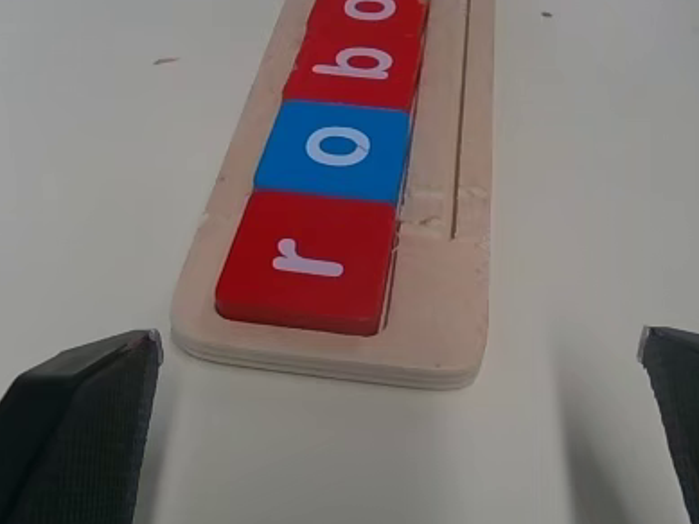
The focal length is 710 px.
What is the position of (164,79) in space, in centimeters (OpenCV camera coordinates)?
(-5.3, -5.3, 20.7)

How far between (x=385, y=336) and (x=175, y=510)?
0.169ft

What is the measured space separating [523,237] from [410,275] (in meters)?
0.036

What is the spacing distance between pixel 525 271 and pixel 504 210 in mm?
20

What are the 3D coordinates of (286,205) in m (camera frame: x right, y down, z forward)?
(-0.014, -0.013, 0.158)

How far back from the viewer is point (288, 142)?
17.3 centimetres

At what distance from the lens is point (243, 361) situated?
0.145m

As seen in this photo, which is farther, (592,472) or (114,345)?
(592,472)

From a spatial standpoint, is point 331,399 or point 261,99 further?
point 261,99

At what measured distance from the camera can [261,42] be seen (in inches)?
8.67

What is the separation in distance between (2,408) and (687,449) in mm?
83

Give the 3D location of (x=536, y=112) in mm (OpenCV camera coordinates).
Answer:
(53, -43, 204)

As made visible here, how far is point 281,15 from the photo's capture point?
0.221 m

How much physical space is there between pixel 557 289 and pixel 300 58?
94 millimetres

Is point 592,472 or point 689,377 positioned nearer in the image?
point 689,377

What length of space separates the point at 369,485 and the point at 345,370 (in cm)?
2.3

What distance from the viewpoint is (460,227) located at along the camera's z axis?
0.164 metres

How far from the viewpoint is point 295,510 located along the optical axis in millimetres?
127

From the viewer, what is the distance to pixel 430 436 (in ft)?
0.451

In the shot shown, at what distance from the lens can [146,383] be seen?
0.099m

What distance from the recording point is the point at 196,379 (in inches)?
5.71

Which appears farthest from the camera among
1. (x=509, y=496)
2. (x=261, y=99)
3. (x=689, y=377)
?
(x=261, y=99)

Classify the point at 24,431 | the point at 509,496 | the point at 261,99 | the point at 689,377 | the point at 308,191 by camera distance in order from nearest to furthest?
the point at 24,431 → the point at 689,377 → the point at 509,496 → the point at 308,191 → the point at 261,99
